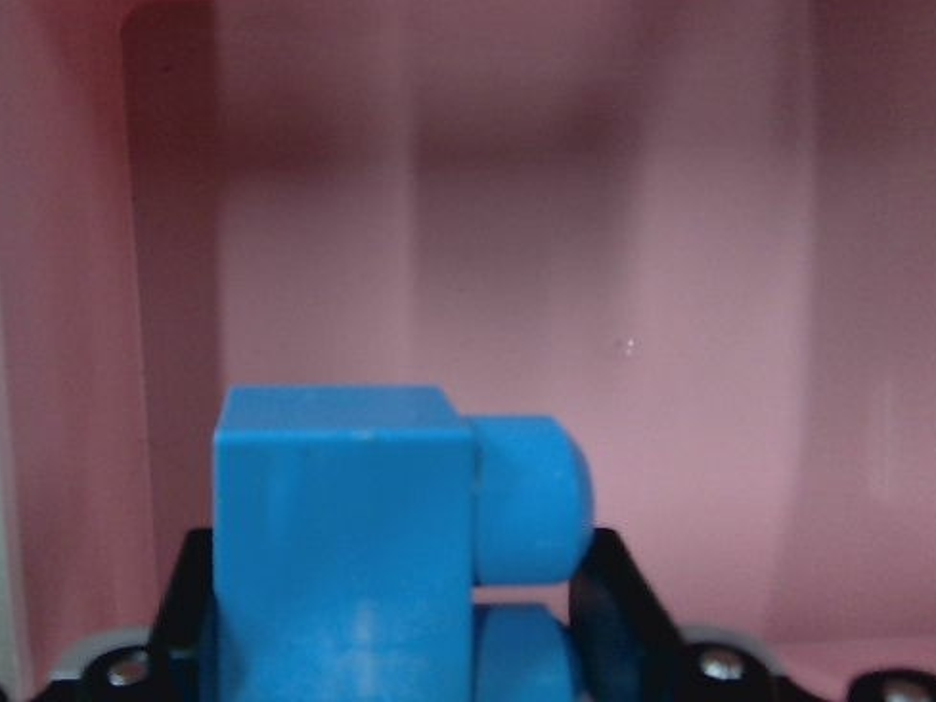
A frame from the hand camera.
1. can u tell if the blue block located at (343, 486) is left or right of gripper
left
